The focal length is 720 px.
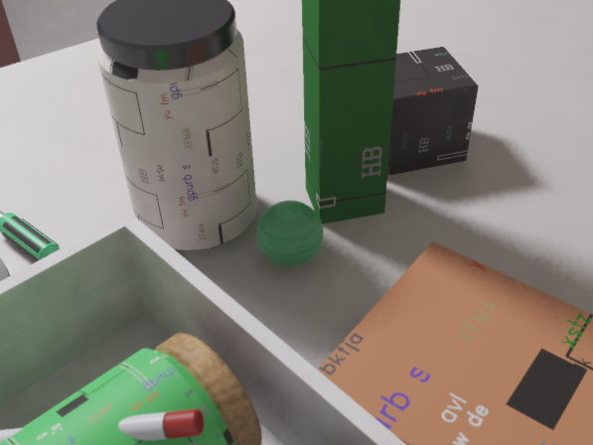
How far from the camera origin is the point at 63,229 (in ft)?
1.650

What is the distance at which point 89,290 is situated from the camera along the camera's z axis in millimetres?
396

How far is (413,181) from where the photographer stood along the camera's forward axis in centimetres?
53.4

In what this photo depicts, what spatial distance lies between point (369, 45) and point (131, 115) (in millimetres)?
142

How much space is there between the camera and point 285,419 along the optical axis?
1.150 feet

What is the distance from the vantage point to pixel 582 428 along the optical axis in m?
0.348

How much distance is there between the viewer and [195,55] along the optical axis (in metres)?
0.391

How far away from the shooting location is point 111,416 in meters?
0.298

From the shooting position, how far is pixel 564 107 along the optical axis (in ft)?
1.978

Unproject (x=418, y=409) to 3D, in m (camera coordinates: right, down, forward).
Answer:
(0.061, 0.094, 0.358)

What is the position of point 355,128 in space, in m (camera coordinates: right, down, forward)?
(0.037, -0.059, 0.453)

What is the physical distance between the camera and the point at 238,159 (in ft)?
1.479

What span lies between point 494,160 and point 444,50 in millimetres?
92

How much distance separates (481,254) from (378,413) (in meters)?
0.160

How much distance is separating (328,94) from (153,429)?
0.227 metres

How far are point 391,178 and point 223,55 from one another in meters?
0.183

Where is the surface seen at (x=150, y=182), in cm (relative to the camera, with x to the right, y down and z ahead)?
(-8.9, -2.5, 44.3)
